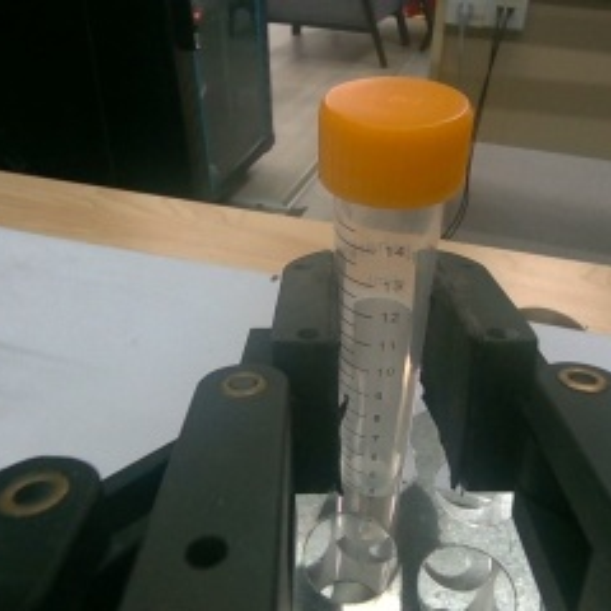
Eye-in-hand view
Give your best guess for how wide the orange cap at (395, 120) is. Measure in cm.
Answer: about 1.8 cm
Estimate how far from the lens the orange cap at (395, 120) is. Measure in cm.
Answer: about 6.3 cm
